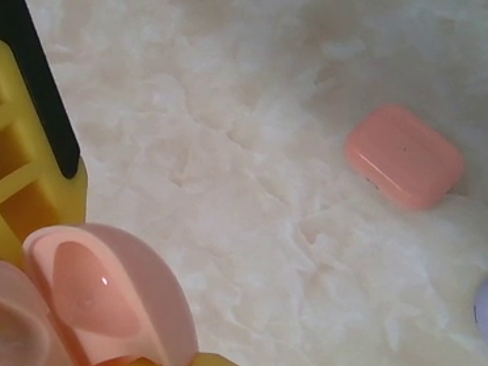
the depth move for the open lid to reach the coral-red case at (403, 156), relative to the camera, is farther
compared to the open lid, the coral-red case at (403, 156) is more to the right in this shot.
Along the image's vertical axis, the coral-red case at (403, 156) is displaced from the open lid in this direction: up.
